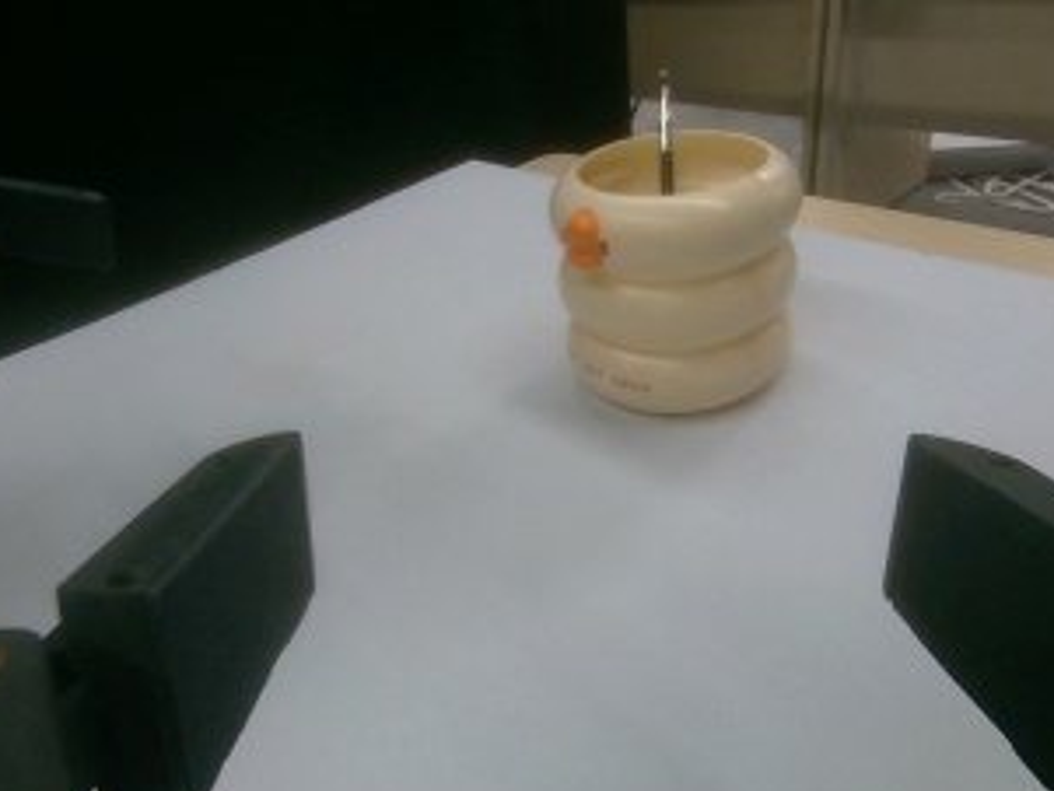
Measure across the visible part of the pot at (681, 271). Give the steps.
True span: about 13.1 cm
Opposite edges: (675, 134), (675, 414)
Span in pixels = 414 - 134 = 280 px
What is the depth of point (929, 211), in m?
2.074
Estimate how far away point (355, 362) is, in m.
0.419
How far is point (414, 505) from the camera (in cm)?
31.5
